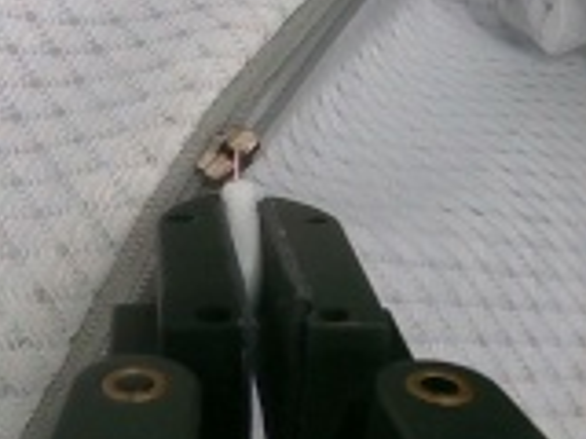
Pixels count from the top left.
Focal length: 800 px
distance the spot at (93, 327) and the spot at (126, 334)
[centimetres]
5.5 cm
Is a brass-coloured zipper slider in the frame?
yes
